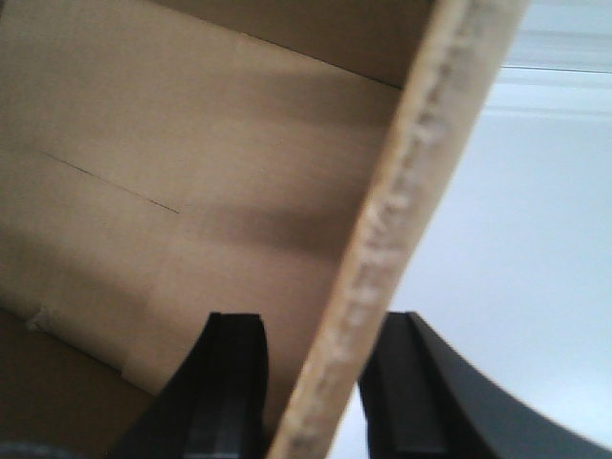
Seen from the camera, the spot at pixel (74, 334) lies at a depth of 33 cm.
Comparing the spot at pixel (166, 195) with the spot at pixel (366, 398), the object at greater depth is the spot at pixel (166, 195).
Comparing the spot at pixel (388, 185) with the spot at pixel (132, 217), the nearer to the camera is the spot at pixel (388, 185).
The camera sees the spot at pixel (42, 251) at a depth of 34 cm.
The range from the camera to the spot at pixel (325, 202) is 30 cm.
